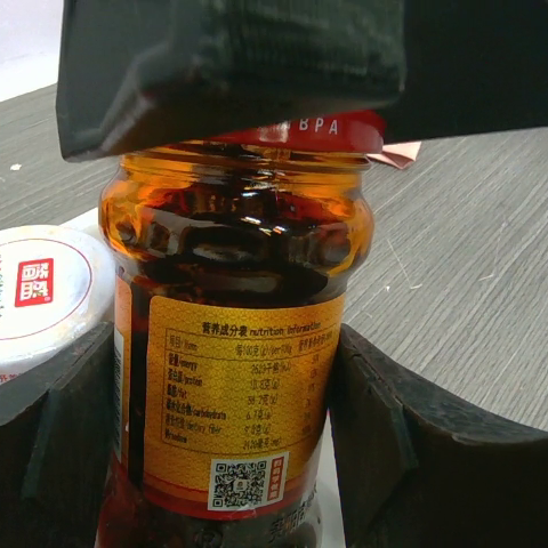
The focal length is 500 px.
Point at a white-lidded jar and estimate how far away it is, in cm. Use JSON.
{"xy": [16, 296], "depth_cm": 15.0}
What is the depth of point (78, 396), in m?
0.102
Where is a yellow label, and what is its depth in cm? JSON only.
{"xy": [241, 360], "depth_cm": 9.9}
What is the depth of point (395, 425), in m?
0.083
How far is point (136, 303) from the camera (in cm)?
10.3
